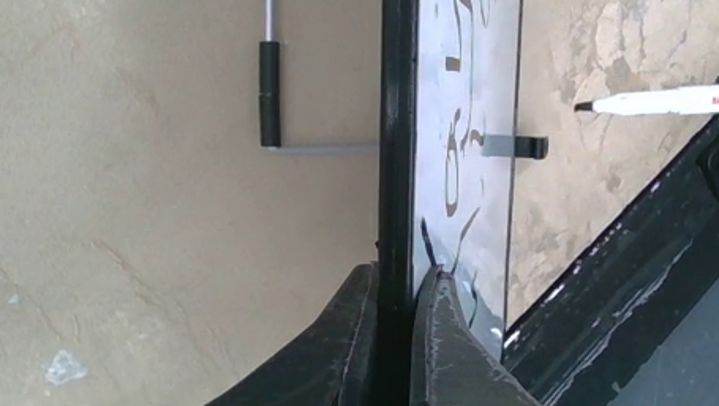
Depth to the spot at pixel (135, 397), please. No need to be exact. Maybe 36 cm.
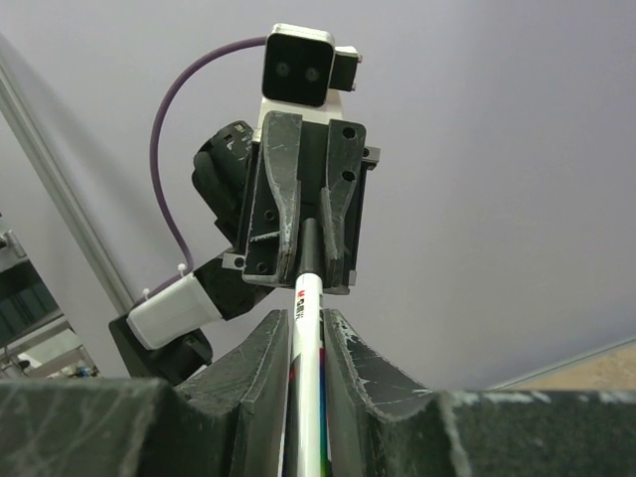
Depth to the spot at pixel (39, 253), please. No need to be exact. Maybe 81 cm.
